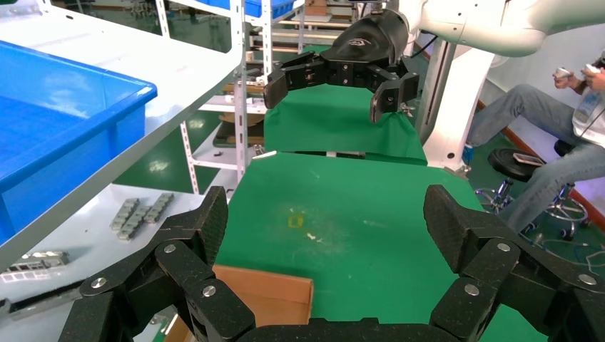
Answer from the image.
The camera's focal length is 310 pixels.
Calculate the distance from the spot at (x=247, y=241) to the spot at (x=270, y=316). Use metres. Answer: 0.169 m
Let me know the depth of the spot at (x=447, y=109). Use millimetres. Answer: 1881 mm
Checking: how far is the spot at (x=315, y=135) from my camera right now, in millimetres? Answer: 1406 mm
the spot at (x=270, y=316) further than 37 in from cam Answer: No
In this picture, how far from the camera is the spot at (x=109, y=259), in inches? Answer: 27.5 in
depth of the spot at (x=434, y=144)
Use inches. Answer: 81.0 in
